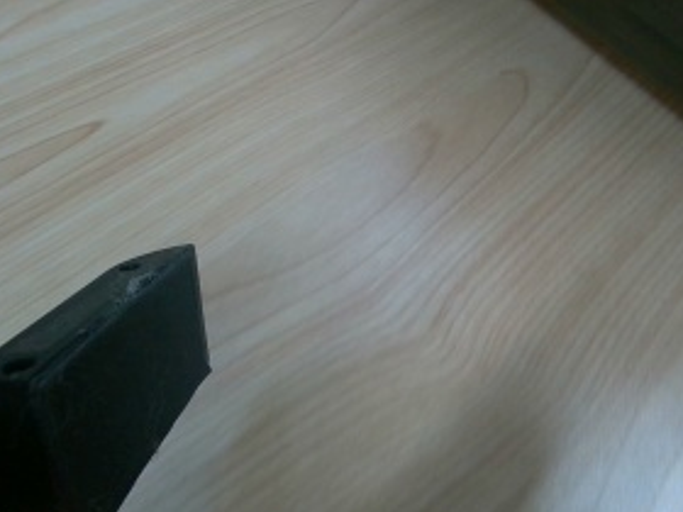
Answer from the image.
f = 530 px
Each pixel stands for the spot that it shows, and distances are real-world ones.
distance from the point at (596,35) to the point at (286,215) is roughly 0.134 m
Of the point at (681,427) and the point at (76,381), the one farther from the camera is the point at (681,427).
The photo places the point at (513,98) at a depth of 0.166 m.
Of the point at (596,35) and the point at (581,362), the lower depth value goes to the point at (581,362).
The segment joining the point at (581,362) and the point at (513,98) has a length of 0.088 m.
